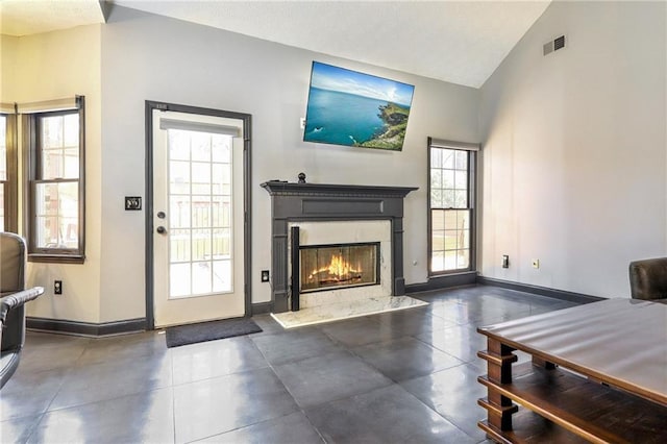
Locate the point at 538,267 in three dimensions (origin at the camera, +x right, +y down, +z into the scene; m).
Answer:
(2.73, 0.60, 4.45)

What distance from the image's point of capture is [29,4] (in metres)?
2.71

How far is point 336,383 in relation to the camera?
2184 mm

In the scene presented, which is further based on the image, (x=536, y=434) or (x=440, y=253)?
(x=440, y=253)

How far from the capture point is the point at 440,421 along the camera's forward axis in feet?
5.80

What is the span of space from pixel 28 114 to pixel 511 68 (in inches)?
226

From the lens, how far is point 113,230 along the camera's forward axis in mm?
3090

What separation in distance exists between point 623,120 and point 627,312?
9.18 ft

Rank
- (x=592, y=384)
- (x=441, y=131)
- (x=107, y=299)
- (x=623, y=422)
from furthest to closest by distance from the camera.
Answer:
(x=441, y=131) > (x=107, y=299) > (x=592, y=384) > (x=623, y=422)

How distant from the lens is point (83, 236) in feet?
10.0

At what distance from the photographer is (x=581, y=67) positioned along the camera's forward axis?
13.0ft

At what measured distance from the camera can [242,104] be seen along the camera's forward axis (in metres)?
3.58

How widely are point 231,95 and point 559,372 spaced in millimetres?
3569

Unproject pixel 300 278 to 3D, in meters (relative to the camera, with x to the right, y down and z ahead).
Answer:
(-0.39, 0.67, 3.95)

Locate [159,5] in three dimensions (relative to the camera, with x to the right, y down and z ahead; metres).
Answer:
(-1.62, -2.02, 3.12)

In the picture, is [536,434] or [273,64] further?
[273,64]

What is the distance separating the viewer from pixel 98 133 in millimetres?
3043

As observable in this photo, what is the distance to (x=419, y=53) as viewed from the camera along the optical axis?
432 centimetres

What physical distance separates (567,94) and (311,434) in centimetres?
466

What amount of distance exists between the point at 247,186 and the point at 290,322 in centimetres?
150

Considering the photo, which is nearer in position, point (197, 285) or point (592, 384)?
point (592, 384)

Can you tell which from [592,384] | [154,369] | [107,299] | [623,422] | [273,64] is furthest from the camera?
[273,64]

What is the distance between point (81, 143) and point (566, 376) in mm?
4033
